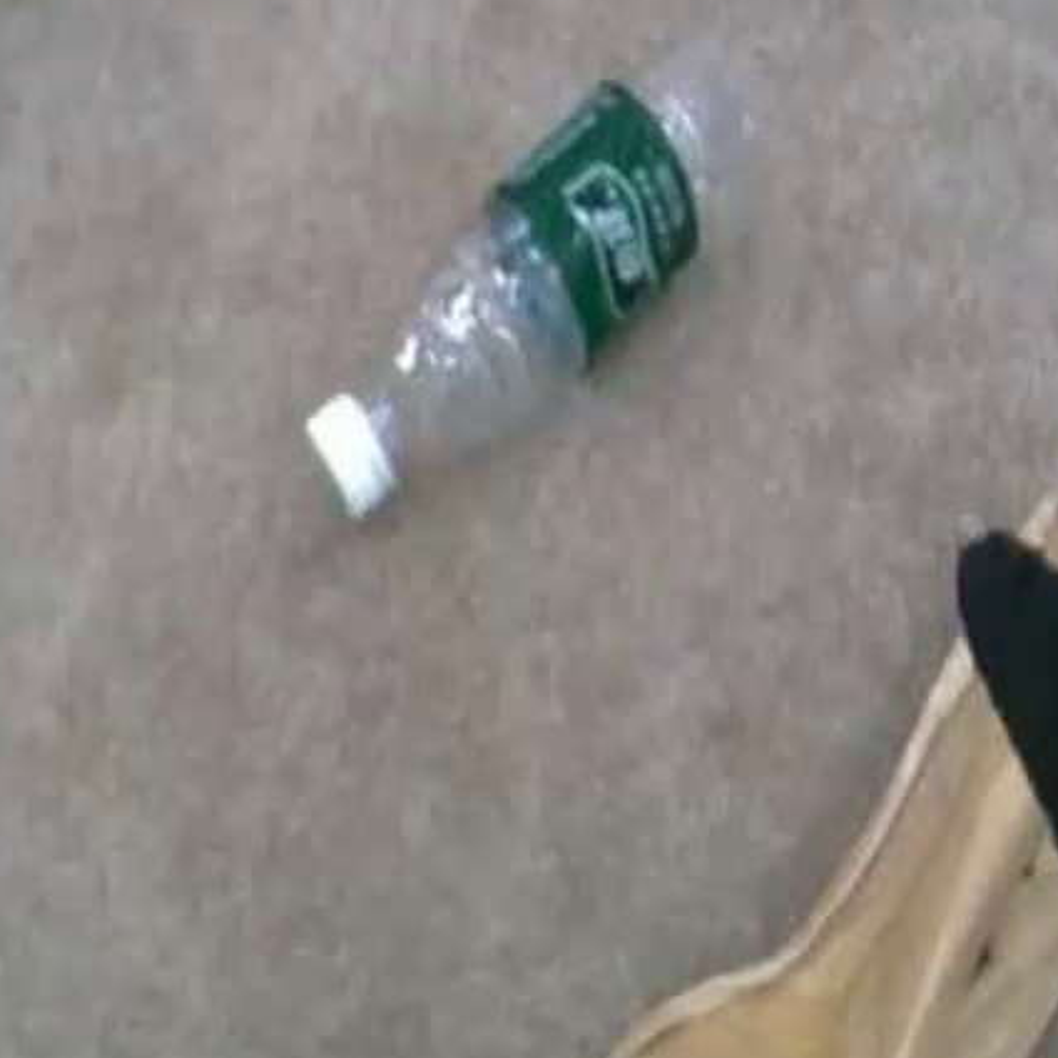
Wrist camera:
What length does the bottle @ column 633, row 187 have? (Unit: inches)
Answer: Around 8.5 inches, longest side.
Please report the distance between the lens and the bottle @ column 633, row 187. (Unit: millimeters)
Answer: Its depth is about 408 millimeters.
